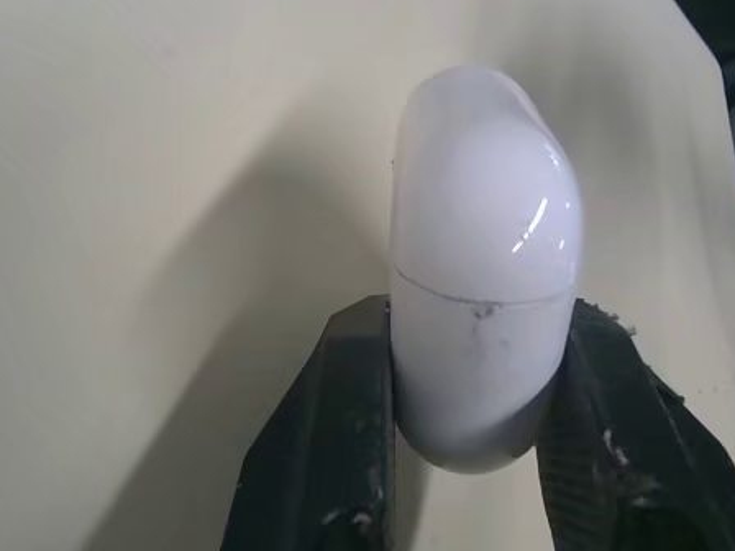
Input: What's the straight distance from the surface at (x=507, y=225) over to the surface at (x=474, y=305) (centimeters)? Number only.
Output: 0.9
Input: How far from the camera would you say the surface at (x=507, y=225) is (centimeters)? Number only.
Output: 6.2
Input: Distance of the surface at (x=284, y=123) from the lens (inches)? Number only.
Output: 4.9
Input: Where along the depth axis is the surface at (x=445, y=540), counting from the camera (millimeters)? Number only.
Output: 94
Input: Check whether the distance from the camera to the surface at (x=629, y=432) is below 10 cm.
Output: yes
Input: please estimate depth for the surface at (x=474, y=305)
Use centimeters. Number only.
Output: 6.4
